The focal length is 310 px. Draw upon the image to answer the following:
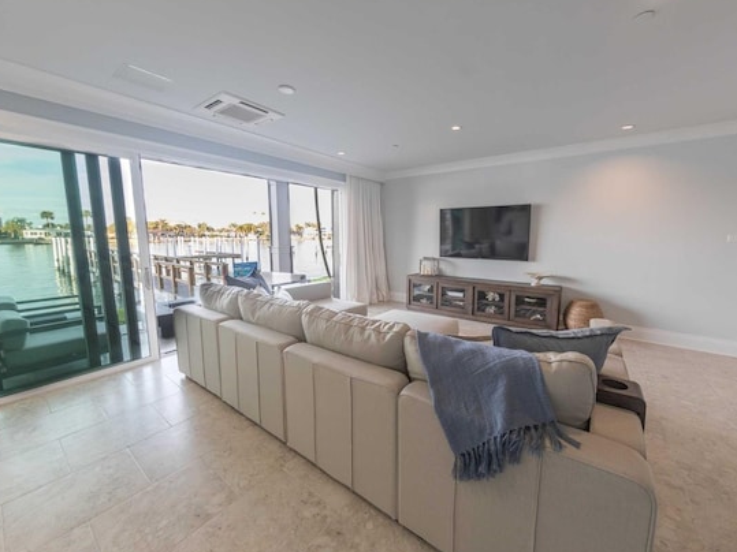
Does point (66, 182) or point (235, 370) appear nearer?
point (235, 370)

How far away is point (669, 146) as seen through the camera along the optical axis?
308 cm

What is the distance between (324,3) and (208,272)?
12.3 ft

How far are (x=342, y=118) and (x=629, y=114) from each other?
2.68 m

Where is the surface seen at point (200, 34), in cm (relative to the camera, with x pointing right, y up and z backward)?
(-92, 135, -182)

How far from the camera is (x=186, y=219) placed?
4.56 m

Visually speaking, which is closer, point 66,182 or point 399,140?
point 66,182

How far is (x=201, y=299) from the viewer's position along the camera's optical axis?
2799 millimetres

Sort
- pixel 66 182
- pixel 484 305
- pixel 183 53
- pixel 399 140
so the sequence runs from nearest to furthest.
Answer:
pixel 183 53 < pixel 66 182 < pixel 399 140 < pixel 484 305

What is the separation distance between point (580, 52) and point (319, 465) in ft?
9.38

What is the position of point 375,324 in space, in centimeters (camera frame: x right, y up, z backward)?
(5, -24, -155)

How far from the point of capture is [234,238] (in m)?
5.12

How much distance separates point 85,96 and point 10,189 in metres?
0.92

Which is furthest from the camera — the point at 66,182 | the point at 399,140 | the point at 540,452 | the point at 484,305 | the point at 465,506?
the point at 484,305

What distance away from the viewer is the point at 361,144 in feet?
12.5

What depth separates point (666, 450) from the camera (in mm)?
1729

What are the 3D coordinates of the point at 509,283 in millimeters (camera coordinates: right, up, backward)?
(2022, -102, -4238)

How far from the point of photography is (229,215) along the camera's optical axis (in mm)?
4858

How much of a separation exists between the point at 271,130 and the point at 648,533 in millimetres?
3825

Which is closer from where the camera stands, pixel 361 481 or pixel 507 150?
pixel 361 481

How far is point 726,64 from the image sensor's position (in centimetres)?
182

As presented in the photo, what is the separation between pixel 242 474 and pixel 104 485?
27.3 inches

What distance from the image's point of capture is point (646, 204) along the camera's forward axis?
328cm
